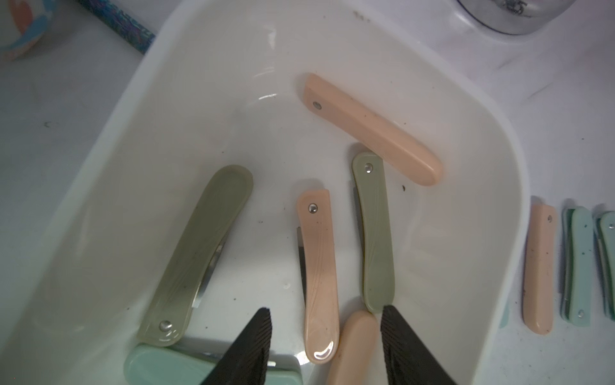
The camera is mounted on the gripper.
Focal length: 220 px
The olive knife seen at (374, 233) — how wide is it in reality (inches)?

0.8in

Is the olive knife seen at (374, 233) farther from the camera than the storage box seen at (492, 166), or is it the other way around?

the olive knife

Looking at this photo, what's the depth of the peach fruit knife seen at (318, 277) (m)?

0.131m

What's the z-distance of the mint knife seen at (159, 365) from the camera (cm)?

11.1cm

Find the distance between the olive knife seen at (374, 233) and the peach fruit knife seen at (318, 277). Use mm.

44mm

